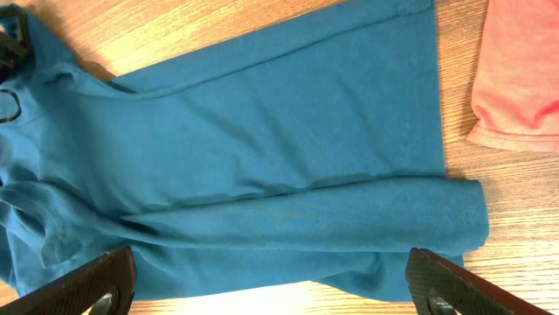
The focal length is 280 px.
**Question:** what in-plane offset gets the end effector aligned with the red cloth at pixel (515,95) in the wrist cam view
**Answer:** right: 212 mm / up: 17 mm

**Question:** I need to line up with the blue fabric at pixel (245,160). How far sideways?
**Answer:** left: 39 mm

**Question:** Along the gripper's forward direction, how far do the fingertips have left to the red cloth at pixel (515,95)?
**Answer:** 180 mm

**Question:** what's the forward distance to the blue fabric at pixel (245,160) from the fingertips along the gripper's axis
**Answer:** 239 mm

